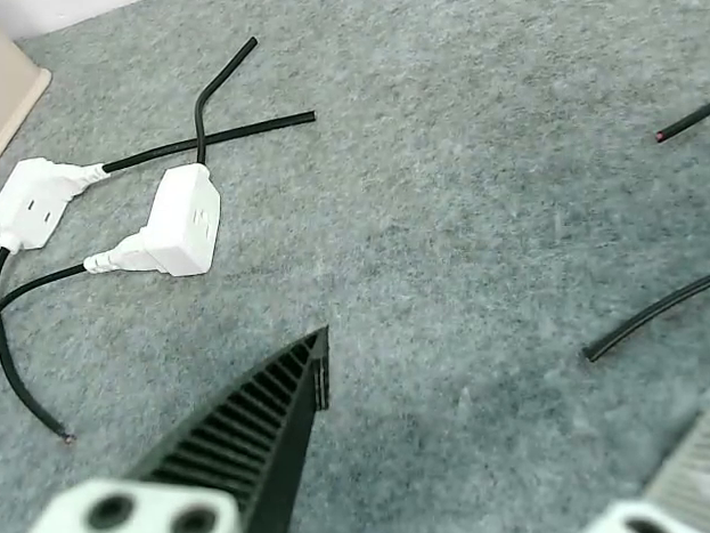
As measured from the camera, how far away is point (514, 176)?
20.9 cm

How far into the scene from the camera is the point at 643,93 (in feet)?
0.687

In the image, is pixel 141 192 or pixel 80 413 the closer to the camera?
pixel 80 413

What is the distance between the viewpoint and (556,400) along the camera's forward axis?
16.0cm

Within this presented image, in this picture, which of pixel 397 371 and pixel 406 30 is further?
pixel 406 30

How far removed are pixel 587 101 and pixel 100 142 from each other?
286 mm

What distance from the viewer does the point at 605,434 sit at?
0.498 feet

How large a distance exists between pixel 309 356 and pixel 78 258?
0.697 ft

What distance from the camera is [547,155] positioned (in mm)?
209

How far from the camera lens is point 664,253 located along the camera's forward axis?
0.173 metres

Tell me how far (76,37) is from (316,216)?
1.116ft

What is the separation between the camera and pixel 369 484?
165mm

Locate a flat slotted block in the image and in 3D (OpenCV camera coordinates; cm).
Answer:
(33, 202), at (-18.0, -3.6, 28.8)

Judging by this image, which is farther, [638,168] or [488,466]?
[638,168]

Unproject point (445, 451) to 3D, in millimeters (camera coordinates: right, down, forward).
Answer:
(28, 58, 163)

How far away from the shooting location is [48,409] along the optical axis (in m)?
0.231

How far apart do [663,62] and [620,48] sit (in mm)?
20

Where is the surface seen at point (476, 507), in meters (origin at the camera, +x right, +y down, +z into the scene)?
(0.036, 0.071, 0.152)

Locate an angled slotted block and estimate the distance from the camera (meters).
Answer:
[181,219], 0.228 meters
